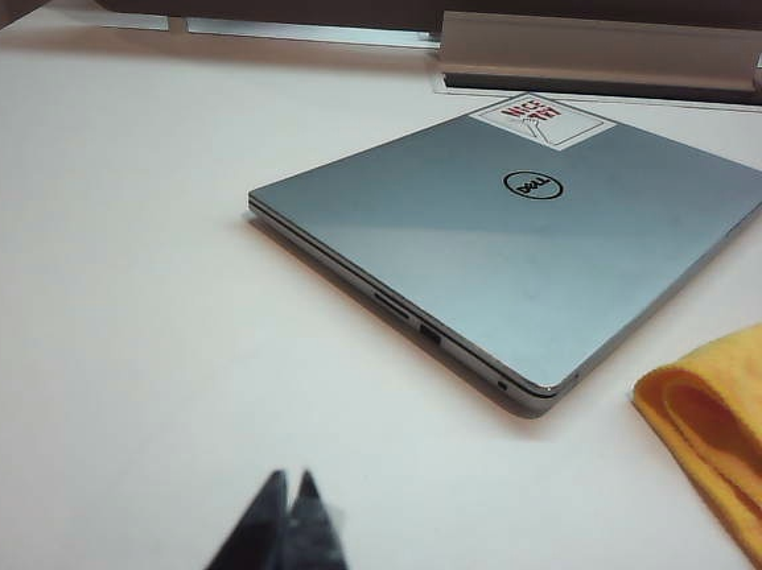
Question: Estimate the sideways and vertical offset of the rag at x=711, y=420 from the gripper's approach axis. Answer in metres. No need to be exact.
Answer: 0.16 metres right, 0.11 metres down.

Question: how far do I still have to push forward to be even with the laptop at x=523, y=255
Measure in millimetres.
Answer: About 236 millimetres.

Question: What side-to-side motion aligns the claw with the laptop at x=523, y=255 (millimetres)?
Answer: 106 millimetres right.

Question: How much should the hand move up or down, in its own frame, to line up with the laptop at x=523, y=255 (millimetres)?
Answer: 87 millimetres down.

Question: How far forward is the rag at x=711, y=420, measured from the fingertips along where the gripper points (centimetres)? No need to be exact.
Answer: About 13 centimetres.

